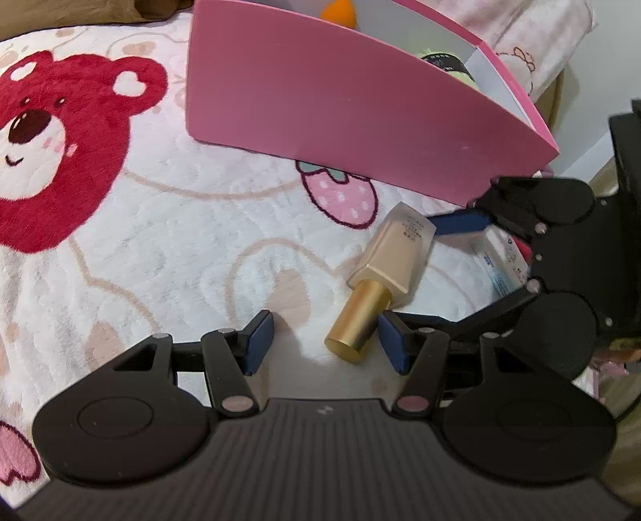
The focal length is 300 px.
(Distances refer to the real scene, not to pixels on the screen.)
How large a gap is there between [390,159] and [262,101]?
102mm

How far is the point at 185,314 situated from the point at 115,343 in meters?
0.042

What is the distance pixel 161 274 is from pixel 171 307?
19 mm

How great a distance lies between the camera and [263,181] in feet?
0.650

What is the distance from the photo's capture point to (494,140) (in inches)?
7.22

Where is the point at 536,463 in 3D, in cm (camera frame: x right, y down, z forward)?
(4.0, 4.0, 3.5)

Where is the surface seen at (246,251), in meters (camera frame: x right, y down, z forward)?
(-0.046, 0.001, 0.172)

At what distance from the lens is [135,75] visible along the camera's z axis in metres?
0.194

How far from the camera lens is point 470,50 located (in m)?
0.283

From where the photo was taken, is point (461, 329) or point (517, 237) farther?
point (517, 237)

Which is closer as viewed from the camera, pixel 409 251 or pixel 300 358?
pixel 300 358

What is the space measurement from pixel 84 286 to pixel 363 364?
165mm

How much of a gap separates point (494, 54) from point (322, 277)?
1.070ft

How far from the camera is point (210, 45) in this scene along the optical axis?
0.124 metres

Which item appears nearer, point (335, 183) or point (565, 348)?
point (565, 348)

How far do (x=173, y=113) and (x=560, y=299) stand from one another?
278 millimetres

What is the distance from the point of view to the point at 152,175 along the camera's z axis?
16.8 cm

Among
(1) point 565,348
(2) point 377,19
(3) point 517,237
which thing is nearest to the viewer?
(1) point 565,348

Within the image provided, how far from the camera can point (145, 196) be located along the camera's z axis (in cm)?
16.0

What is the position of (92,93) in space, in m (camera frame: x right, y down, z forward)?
(-0.199, -0.135, 0.172)

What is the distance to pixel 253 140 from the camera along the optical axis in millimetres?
195

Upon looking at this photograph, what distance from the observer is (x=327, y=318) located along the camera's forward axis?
17.1cm

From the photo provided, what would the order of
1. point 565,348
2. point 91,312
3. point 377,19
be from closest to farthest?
1. point 565,348
2. point 91,312
3. point 377,19
